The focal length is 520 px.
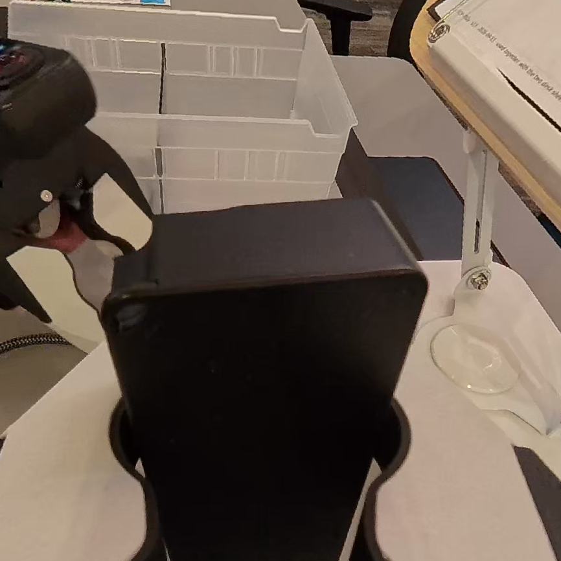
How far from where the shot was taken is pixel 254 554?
114 millimetres

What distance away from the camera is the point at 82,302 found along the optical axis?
0.296 metres

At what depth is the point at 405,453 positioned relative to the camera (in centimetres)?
8.6

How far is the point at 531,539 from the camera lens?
7.0 centimetres

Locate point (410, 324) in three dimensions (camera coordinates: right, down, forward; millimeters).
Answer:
(21, 8, 85)

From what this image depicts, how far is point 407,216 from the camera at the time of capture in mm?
513

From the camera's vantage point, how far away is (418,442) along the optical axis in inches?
3.48

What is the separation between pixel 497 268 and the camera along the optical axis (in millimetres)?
459

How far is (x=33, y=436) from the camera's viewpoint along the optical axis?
0.283ft

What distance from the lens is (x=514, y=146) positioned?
0.260m
